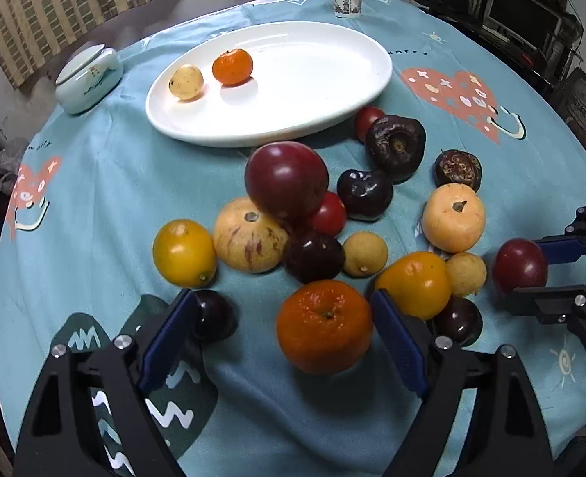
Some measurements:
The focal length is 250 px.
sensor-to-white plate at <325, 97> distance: 8.0 inches
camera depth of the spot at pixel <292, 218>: 4.6 inches
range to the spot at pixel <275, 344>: 5.0 inches
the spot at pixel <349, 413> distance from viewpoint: 4.2 inches
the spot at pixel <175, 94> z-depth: 8.4 inches
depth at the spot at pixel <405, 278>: 4.4 inches
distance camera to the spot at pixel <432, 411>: 1.8 inches
